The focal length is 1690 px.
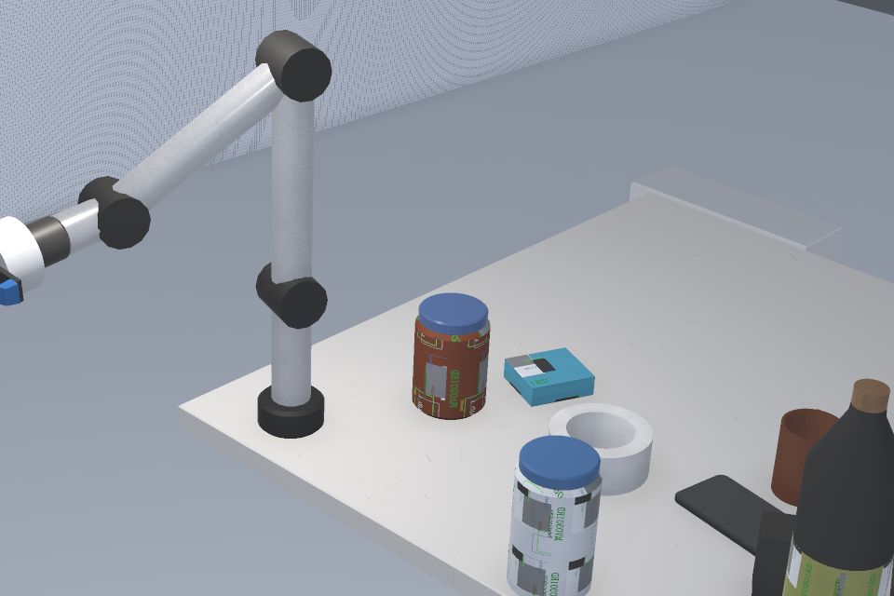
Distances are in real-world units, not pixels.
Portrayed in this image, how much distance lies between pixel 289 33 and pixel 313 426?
443 millimetres

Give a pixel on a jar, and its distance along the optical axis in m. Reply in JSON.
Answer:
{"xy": [554, 518], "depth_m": 1.579}

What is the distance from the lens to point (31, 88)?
13.989ft

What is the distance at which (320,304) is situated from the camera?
1823 millimetres

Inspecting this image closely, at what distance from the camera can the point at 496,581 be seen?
1.665 metres

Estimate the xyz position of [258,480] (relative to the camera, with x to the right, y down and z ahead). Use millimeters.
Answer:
(-378, 365, 3379)

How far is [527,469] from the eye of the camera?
1.578 m

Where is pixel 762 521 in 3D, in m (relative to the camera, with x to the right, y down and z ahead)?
(0.307, 0.217, 1.641)

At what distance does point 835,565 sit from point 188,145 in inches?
29.83

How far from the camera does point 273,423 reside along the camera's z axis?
1.872 meters

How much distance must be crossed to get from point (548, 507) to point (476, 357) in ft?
1.161

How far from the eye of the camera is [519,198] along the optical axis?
468.0 centimetres

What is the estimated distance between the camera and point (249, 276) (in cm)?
418.1

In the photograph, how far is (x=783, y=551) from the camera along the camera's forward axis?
1617 mm

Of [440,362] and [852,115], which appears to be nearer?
[440,362]

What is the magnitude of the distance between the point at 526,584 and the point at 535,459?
0.421 feet

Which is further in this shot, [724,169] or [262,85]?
[724,169]

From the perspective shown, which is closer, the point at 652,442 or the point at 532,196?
the point at 652,442
